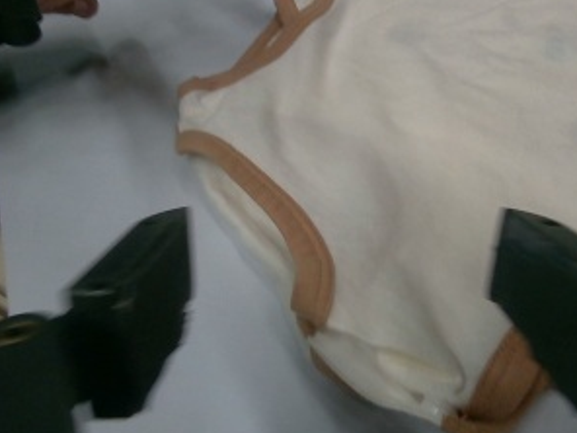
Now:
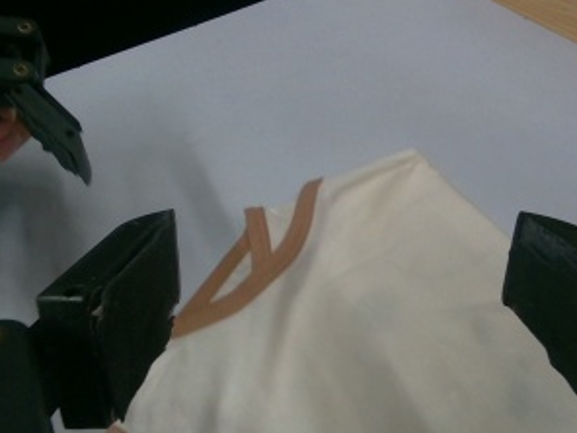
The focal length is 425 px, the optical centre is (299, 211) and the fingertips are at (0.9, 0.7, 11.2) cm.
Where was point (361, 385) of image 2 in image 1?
[404, 73]
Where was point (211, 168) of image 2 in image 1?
out of view
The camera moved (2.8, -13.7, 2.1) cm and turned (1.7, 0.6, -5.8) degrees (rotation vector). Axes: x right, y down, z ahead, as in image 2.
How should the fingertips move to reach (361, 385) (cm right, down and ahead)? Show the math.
Match in image 1: (404, 73)
Lens distortion: small
Without the rotation = (404, 73) rotated by (-1.7, -0.6, 5.8) degrees = (411, 98)
Shift in y = 98 - 385 = -287 px
Pixels from centre = 98 - 211 = -113 px
Depth = (focal length * move down - pixels from centre * move ahead) / shift = (425 * (-13.7) - (-113) * 2.1) / (-287) = (-5822.5 - (-237.3)) / (-287) = -5585.2 / (-287) = 19.5 cm
Right of the camera = (x - centre x) * depth / focal length = (361 - 299) * 19.5 / 425 = 2.8 cm
Down from the camera = (y - centre y) * depth / focal length = (385 - 211) * 19.5 / 425 = 8.0 cm
From the fingertips = (right, down, depth) - fingertips = (2.8, 8.0, 19.5) - (0.9, 0.7, 11.2) = (1.9, 7.3, 8.3) cm
Would closing now pinch that exact spot? no
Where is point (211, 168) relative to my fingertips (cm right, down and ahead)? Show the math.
Match in image 1: out of view, so can't triangulate
Estimated depth: about 30.2 cm
Right of the camera = (x - centre x) * depth / focal length = (211 - 299) * 30.2 / 425 = -6.3 cm
Down from the camera = (y - centre y) * depth / focal length = (168 - 211) * 30.2 / 425 = -3.1 cm
From the fingertips = (right, down, depth) - fingertips = (-6.3, -3.1, 30.2) - (0.9, 0.7, 11.2) = (-7.2, -3.8, 19.0) cm
Would closing now pinch that exact spot? no
